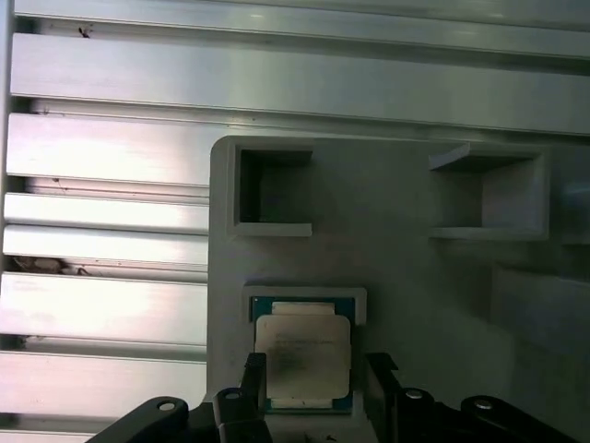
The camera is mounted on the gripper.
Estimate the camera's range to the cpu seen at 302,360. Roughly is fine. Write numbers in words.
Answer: sixteen centimetres
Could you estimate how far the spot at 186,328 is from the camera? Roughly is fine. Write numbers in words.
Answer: eighteen centimetres
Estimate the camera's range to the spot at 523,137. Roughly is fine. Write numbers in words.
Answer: nineteen centimetres
